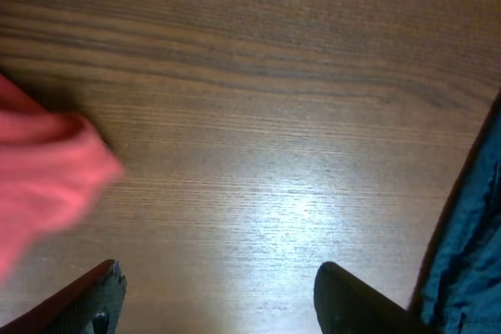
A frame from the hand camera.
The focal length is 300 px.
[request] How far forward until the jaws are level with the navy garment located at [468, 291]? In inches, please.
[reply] ~5.2 inches
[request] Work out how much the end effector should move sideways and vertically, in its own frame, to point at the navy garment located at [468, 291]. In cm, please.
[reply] right by 23.0 centimetres, then down by 14.8 centimetres
